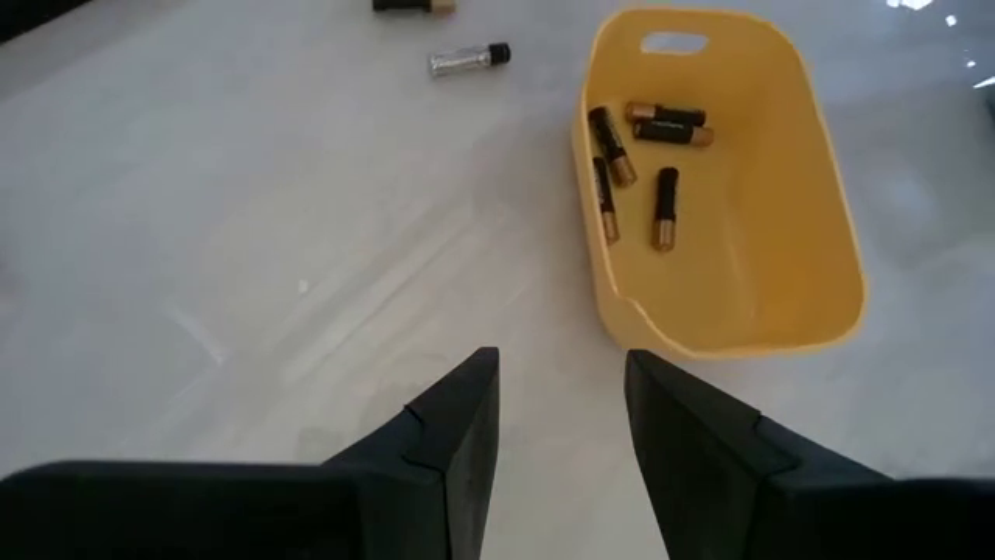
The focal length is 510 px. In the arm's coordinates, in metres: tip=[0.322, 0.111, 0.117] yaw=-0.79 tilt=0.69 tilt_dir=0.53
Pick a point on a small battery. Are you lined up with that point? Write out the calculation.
Small battery: at (658, 131)
Spot straight below the gripper: (472, 412)
Offset right in the image: about 0.093 m
Offset up in the image: about 0.142 m
Image right, in the arm's axes = (cos(yaw), sin(yaw)) = (cos(-0.79), sin(-0.79)) = (0.704, -0.710)
Image up, in the arm's axes = (-sin(yaw), cos(yaw)) = (0.710, 0.704)
Move = offset right * image right + offset up * image up = 0.093 * (0.704, -0.710) + 0.142 * (0.710, 0.704) = (0.166, 0.034) m
Goal = tip + move = (0.322, 0.111) + (0.166, 0.034) = (0.488, 0.145) m
Distance to move = sqrt(0.166^2 + 0.034^2) = 0.169 m
Lined up (within 0.02 m)? 0.169 >= 0.02, so no
